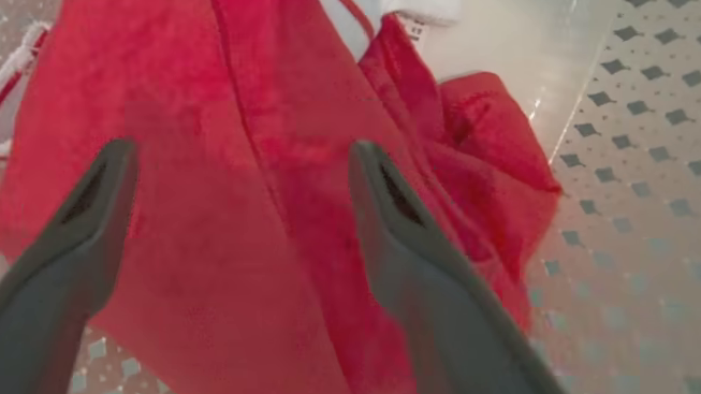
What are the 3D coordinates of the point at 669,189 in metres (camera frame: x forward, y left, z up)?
(0.187, -0.097, 0.003)

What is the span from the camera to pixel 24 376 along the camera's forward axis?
0.06m

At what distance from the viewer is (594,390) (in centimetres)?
18.9

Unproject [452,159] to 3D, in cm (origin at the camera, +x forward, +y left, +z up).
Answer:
(20.4, -3.6, 1.4)

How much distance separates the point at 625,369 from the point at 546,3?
13.5 cm

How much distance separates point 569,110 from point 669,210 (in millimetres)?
62

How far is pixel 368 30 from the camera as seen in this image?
20.0cm

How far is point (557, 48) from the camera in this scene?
0.754 feet

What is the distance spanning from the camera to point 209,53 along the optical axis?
0.456ft

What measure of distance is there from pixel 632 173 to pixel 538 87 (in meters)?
0.05

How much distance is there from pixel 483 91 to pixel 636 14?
59 mm

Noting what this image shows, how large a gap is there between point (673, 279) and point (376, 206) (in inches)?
4.93

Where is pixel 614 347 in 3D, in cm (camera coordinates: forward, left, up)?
(18.8, -7.9, -4.5)

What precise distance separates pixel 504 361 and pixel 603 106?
6.94 inches

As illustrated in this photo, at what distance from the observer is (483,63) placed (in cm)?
22.9

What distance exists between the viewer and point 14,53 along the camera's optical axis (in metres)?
0.14

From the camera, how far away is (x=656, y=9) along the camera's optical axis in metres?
0.20

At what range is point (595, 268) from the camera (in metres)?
0.20
